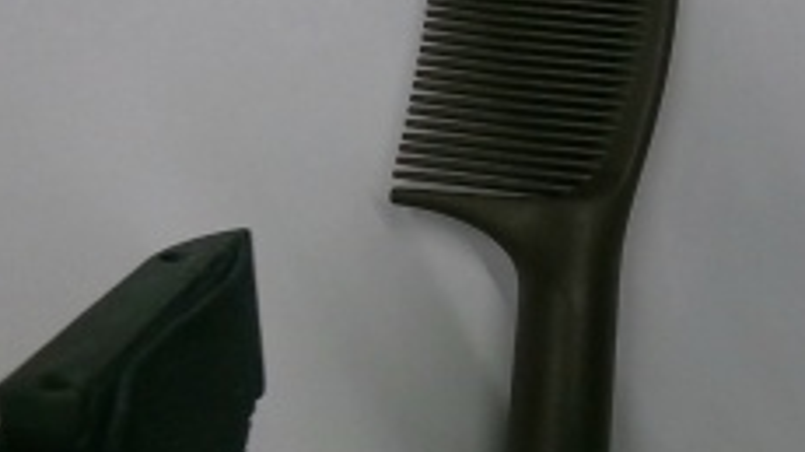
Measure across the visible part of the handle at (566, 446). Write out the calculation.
Actual size ≈ 1.7 cm
Endpoints: (509, 444), (607, 449)
Size in pixels = sqrt((607 - 509)^2 + (449 - 444)^2) = 98 px
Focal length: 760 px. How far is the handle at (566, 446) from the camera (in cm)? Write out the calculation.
Depth = focal length * actual size / size in pixels = 760 * 1.7 / 98 = 13.2 cm
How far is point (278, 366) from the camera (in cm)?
14.3
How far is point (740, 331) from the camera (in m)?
0.152
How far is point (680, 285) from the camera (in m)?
0.153
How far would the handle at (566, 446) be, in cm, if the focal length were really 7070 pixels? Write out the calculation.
Depth = focal length * actual size / size in pixels = 7070 * 1.7 / 98 = 122.6 cm
